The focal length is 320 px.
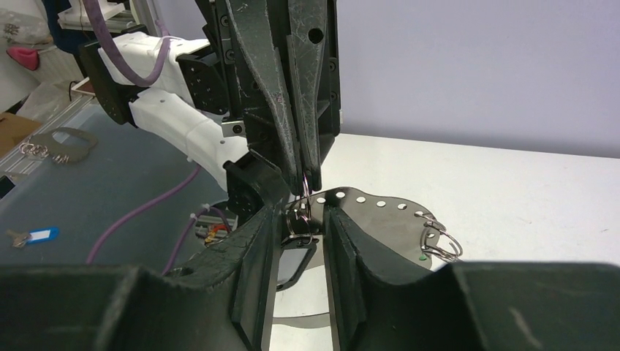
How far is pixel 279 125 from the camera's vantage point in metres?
0.142

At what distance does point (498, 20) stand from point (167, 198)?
24.77 inches

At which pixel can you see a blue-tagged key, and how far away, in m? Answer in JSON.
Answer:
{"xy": [33, 235], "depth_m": 0.491}

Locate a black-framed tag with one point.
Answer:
(297, 262)

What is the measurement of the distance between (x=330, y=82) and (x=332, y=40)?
0.98 inches

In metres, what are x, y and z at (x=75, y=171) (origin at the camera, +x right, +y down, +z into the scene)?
(-0.443, -0.007, 0.599)

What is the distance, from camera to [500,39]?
0.531m

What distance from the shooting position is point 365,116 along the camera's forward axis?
2.225 ft

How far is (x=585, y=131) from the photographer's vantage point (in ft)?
2.066

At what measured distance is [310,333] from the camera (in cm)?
39.7

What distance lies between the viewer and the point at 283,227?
13.9cm

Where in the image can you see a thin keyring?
(305, 181)

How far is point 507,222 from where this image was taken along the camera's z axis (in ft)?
1.718

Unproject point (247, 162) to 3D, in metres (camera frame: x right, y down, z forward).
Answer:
(-0.076, -0.015, 0.403)

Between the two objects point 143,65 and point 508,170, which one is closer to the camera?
point 143,65

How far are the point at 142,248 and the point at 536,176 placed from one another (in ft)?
2.320

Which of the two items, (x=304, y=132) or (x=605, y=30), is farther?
(x=605, y=30)

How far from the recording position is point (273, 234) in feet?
0.403

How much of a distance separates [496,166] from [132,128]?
765mm

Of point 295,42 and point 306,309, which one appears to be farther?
point 306,309
